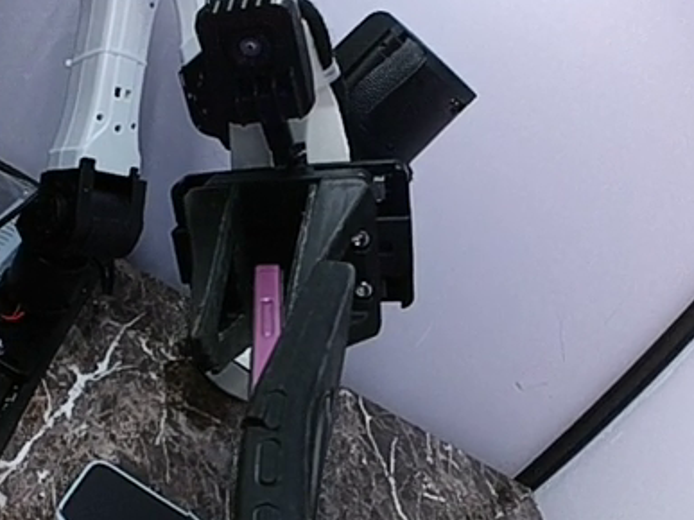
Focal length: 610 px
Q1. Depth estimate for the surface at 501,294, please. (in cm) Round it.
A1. That's 80 cm.

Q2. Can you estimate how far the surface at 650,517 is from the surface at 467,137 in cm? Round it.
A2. My estimate is 55 cm.

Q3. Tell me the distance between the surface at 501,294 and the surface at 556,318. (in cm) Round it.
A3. Roughly 10 cm in a straight line.

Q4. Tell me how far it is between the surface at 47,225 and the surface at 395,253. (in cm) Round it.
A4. Around 30 cm.

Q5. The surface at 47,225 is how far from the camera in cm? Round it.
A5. That's 43 cm.

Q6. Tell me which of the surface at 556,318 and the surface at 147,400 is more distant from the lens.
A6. The farther one is the surface at 556,318.

